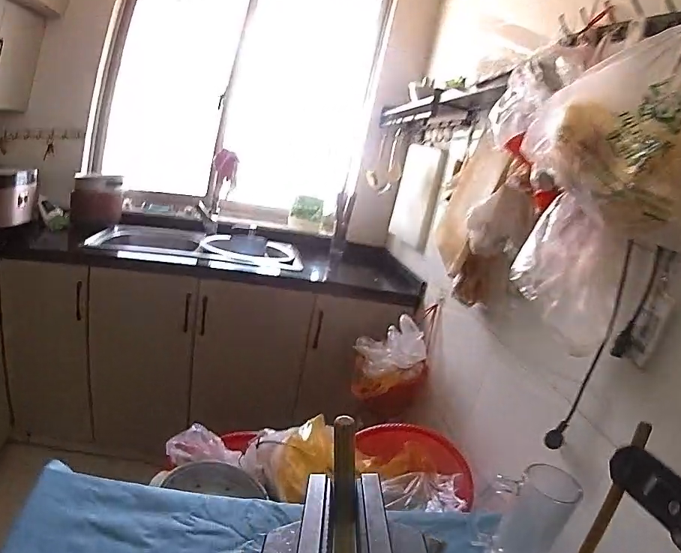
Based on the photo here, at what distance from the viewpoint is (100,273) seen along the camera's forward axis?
4.286 ft

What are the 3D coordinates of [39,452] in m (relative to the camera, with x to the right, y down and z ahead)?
(-1.144, 0.600, 1.369)

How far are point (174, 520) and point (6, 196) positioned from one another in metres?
1.28

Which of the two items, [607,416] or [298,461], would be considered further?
[298,461]

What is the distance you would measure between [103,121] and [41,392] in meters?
1.15

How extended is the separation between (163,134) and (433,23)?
1.25 meters

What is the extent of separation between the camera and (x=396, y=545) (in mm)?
90

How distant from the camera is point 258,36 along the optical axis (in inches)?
70.49

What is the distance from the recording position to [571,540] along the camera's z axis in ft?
1.97

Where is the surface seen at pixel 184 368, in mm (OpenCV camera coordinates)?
(-514, 288, 1429)

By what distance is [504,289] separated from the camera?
1.01 meters

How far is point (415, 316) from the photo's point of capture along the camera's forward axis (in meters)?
1.49

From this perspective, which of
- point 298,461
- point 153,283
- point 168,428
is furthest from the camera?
point 168,428

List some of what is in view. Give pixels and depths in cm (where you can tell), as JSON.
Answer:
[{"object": "glass mug", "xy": [529, 522]}, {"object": "blue cloth", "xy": [109, 545], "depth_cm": 39.9}]

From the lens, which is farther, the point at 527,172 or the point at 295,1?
the point at 295,1

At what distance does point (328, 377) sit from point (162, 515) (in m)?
1.06

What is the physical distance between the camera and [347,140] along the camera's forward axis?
6.393 ft

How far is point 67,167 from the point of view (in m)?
1.68
